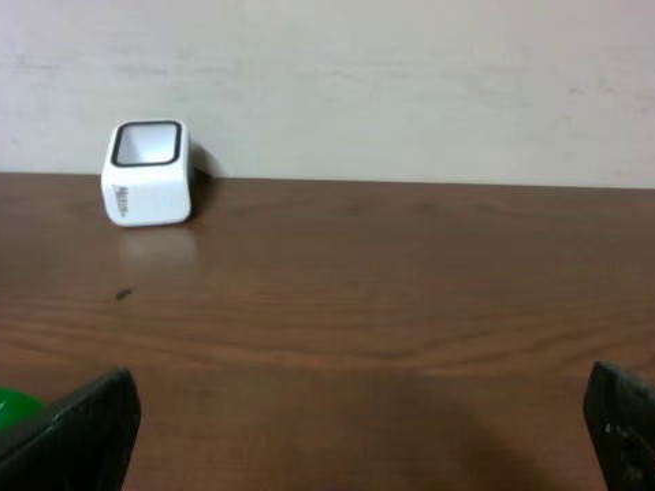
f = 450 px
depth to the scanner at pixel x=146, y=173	48 cm
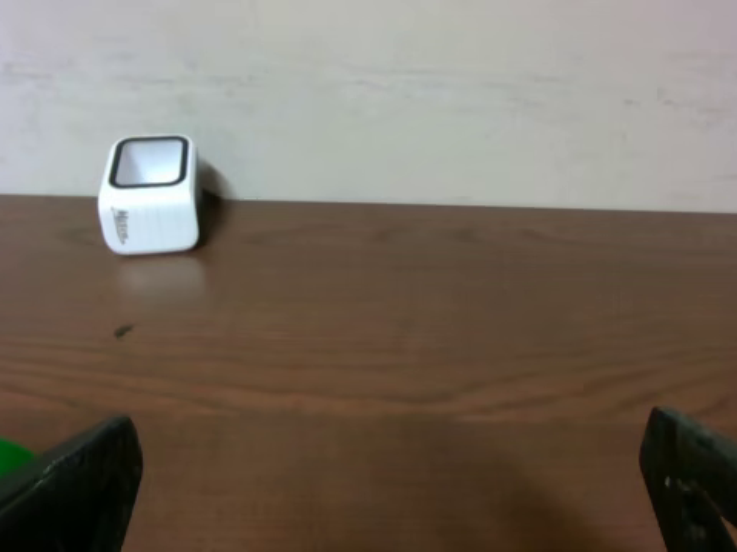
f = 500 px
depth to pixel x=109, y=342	38 cm
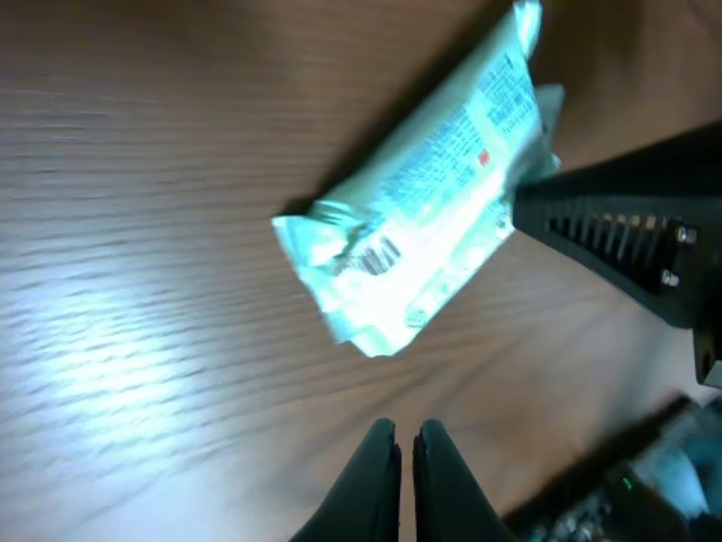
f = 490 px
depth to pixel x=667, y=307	17 cm
